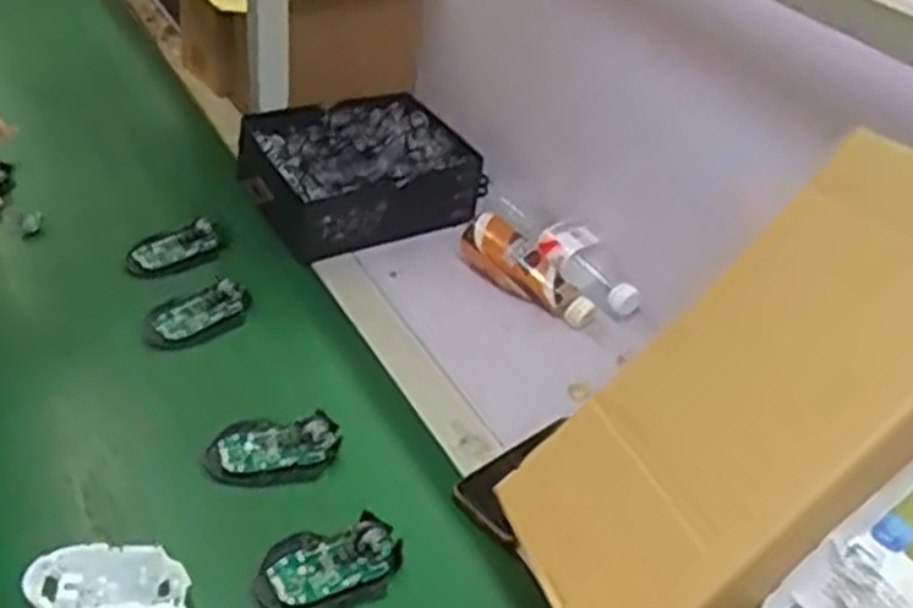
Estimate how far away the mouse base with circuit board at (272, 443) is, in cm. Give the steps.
Edges: (202, 460), (342, 439)
Actual size ≈ 12.3 cm
Apparent size = sqrt((342 - 202)^2 + (460 - 439)^2) = 142 px
Focal length ≈ 960 px
Distance = focal length * actual size / apparent size = 960 * 12.3 / 142 = 83.2 cm
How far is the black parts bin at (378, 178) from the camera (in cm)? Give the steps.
Edges: (257, 208), (479, 152)
Actual size ≈ 27.3 cm
Apparent size = sqrt((479 - 257)^2 + (208 - 152)^2) = 229 px
Distance = focal length * actual size / apparent size = 960 * 27.3 / 229 = 114.4 cm
